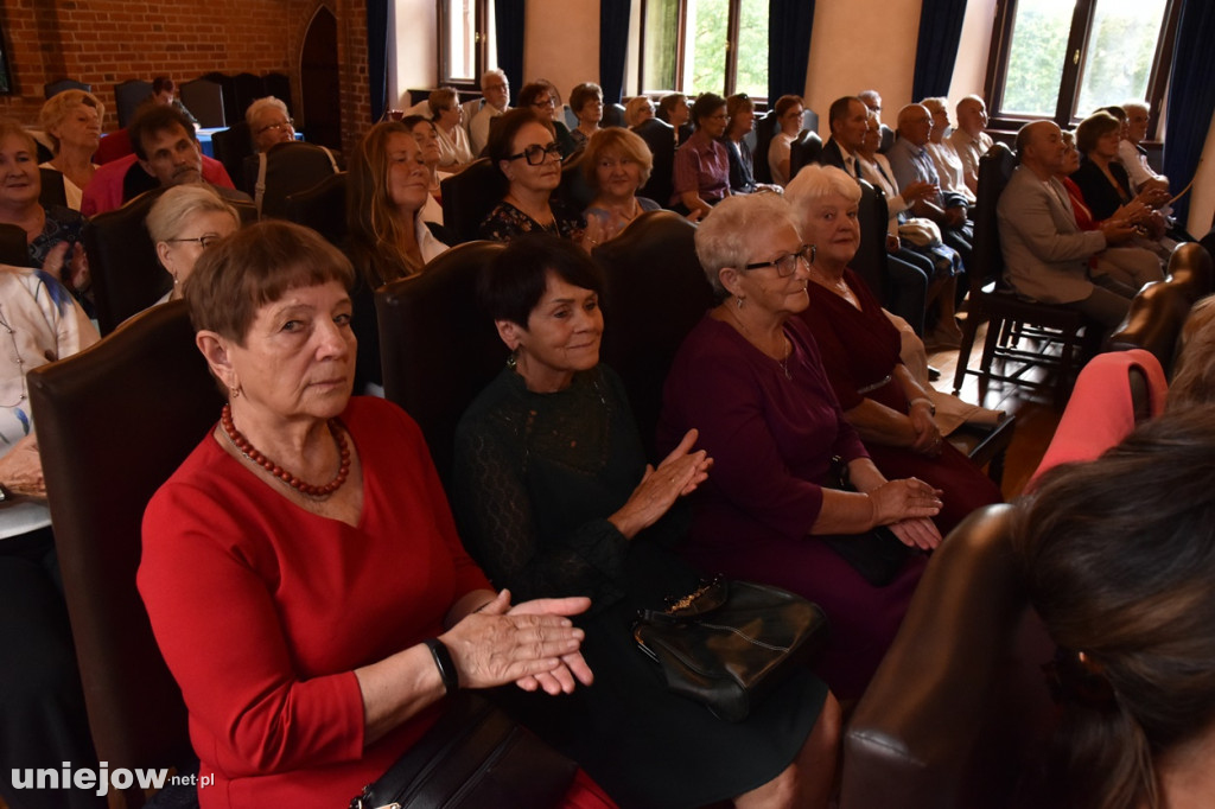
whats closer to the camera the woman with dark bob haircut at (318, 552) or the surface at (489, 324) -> the woman with dark bob haircut at (318, 552)
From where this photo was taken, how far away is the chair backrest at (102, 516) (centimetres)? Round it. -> about 154 cm
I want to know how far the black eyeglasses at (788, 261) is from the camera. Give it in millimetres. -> about 2301 mm
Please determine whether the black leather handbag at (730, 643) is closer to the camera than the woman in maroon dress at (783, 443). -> yes
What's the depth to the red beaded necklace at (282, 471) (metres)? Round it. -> about 1.59 m
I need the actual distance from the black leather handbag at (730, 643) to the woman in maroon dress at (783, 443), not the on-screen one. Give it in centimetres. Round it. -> about 52 cm
